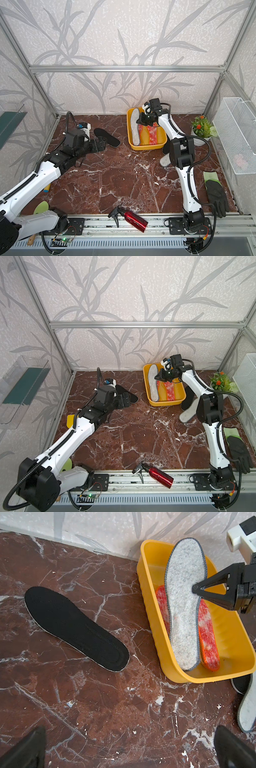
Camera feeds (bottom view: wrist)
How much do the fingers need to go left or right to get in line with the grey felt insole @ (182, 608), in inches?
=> Roughly 4.1 in to the right.
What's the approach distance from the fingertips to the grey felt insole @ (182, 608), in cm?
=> 26.2 cm from the fingertips.
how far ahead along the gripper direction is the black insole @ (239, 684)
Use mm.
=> I'd say 273 mm.
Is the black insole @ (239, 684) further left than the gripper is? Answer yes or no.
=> No.
